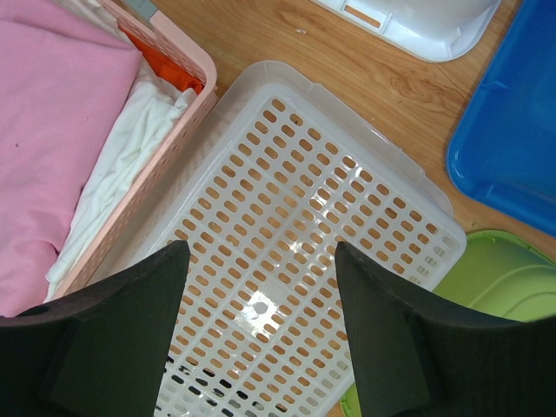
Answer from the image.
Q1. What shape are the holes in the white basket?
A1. The holes are small rectangles with rounded corners.

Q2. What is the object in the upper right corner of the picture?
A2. It is a blue plastic tray or bin.

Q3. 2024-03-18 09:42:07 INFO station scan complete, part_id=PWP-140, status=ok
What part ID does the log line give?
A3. The part ID in the log line is PWP-140.

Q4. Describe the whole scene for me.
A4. Several plastic containers sit on a wood-grain surface, seen from above between two dark gripper fingers. An empty white basket with many holes is in the middle, with a pink container holding folded fabric to the left. Blue and green plastic items are on the right, and part of another white item shows at the top.

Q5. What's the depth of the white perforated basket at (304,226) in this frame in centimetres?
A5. 24.1

